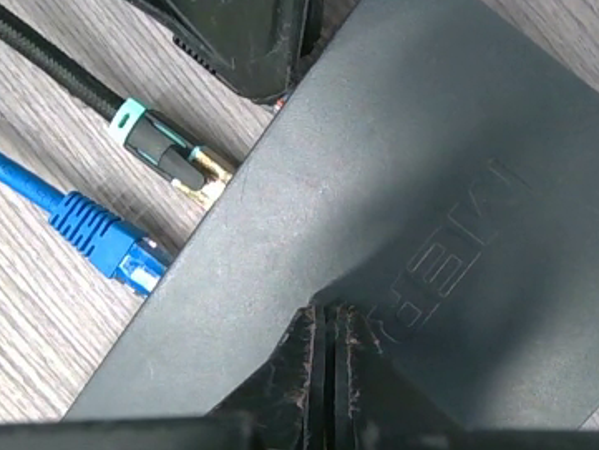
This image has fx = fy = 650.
For the switch at column 510, row 201 to end up at the blue plug at column 116, row 244, does it shift right or left? Answer in JSON. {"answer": "left"}
Within the camera frame, is the blue plug at column 116, row 244 situated up or down from the gold-and-teal plug at column 168, row 156? Answer in JSON. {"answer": "down"}
State whether the gold-and-teal plug at column 168, row 156 lies to the right or left of the switch at column 510, row 201 as seen in the image. Answer in JSON. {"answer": "left"}
Is it true that advancing the gripper 2 centimeters would make its fingertips overshoot the gold-and-teal plug at column 168, row 156? Answer in JSON. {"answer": false}
